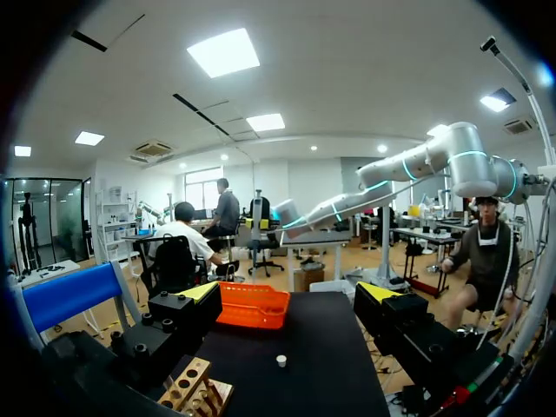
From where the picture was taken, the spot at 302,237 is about 210 centimeters away.
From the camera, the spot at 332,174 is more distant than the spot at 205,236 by 270 centimeters.
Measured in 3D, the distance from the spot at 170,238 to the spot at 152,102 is 198 centimeters.
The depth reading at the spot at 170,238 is 115 centimeters.
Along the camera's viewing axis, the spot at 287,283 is 254 centimeters out.
